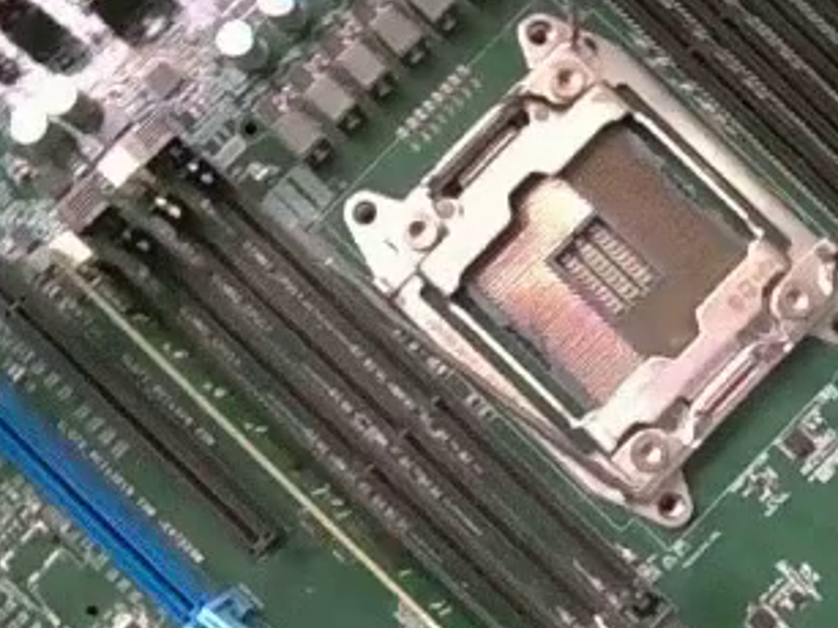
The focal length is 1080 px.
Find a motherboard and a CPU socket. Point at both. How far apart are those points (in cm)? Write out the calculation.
Motherboard: at (334, 361), depth ≈ 23.6 cm
CPU socket: at (593, 255), depth ≈ 23.9 cm
Gap across the image ≈ 6.2 cm
Depth gap = 23.9 − 23.6 = 0.3 cm
Total distance = √(gap across the image² + depth gap²) = √(6.2² + 0.3²) = 6.2 cm
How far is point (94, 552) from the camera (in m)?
0.24
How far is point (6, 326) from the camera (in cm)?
23.9
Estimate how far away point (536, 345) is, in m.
0.24
